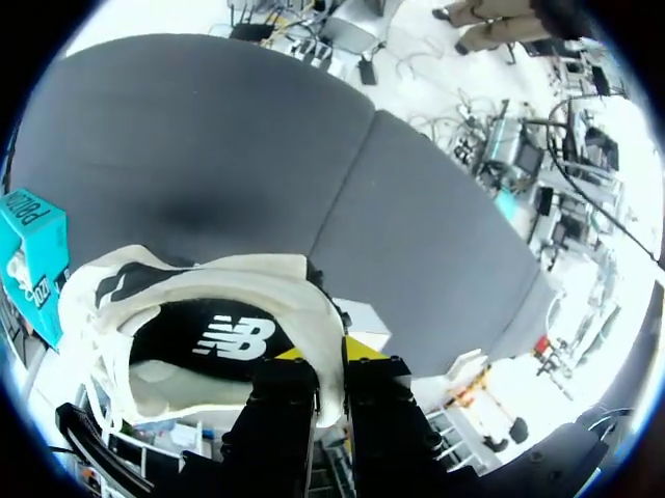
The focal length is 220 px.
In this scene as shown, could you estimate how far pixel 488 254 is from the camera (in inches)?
22.12

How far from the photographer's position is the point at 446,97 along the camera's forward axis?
1.035 metres

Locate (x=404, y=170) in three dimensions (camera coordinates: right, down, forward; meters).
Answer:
(0.136, -0.159, 0.379)

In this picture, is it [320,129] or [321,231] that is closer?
[320,129]

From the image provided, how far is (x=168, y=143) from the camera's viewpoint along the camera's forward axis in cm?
24.4

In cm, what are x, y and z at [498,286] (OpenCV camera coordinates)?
(63.4, 12.4, 66.3)

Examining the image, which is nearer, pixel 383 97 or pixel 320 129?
pixel 320 129

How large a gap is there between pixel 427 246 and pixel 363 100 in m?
0.336

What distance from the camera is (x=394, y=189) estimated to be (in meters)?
0.389

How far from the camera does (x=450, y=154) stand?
1.206 meters

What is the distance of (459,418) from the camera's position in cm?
283.2

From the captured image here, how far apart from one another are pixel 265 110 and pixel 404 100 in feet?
3.671

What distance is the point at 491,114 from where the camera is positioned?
1.157 meters

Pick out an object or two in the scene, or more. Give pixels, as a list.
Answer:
- sneaker (235,311)

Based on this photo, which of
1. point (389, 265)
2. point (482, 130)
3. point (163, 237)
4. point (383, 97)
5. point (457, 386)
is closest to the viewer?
point (163, 237)

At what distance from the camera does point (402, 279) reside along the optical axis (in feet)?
1.580

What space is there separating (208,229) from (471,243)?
61.2 centimetres

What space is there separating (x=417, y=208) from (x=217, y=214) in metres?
0.374
